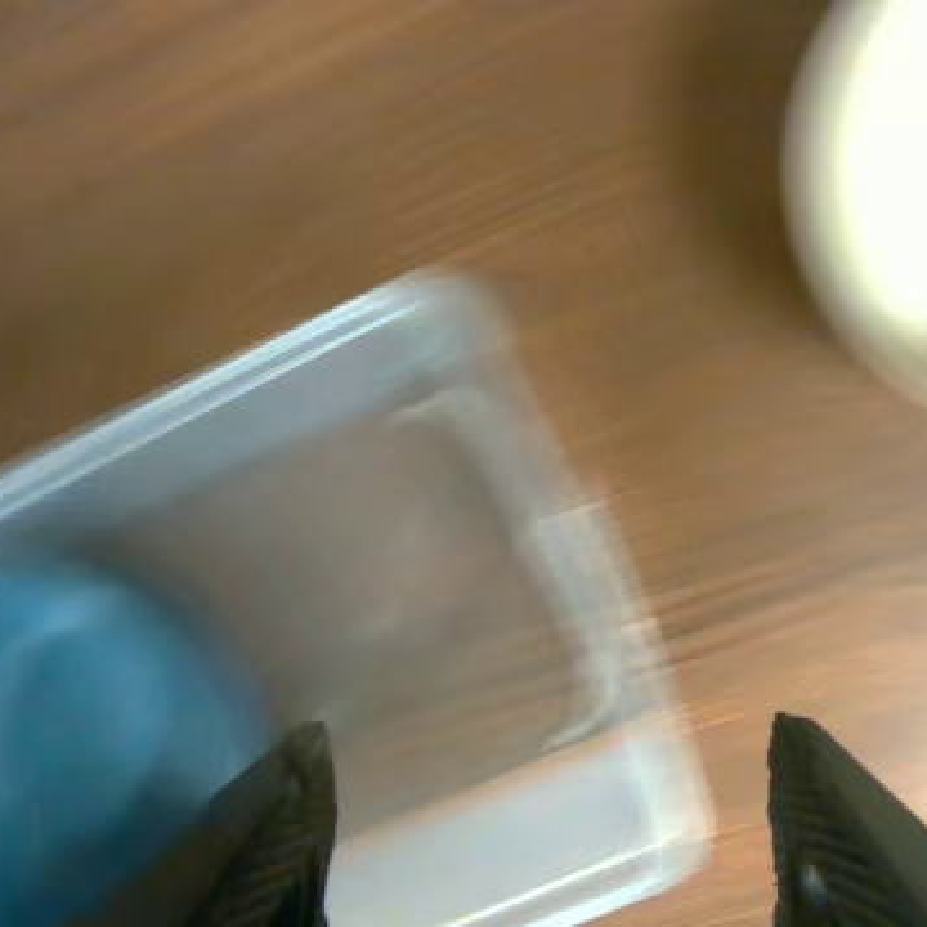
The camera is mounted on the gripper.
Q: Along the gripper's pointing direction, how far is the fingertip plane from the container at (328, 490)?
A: Projected onto the approach axis, the distance from the fingertips to the container at (328, 490) comes to 23.1 cm.
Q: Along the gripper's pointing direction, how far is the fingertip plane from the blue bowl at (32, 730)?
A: Projected onto the approach axis, the distance from the fingertips to the blue bowl at (32, 730) comes to 18.1 cm.
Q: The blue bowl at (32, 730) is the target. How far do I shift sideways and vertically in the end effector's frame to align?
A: Aligning the claw with the blue bowl at (32, 730) in the end effector's frame takes 19.9 cm to the left and 16.2 cm down.
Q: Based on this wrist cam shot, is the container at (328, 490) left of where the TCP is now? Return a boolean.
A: true
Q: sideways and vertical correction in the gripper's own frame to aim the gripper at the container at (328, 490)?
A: The sideways and vertical offset from the gripper's axis to the container at (328, 490) is 8.4 cm to the left and 8.0 cm down.
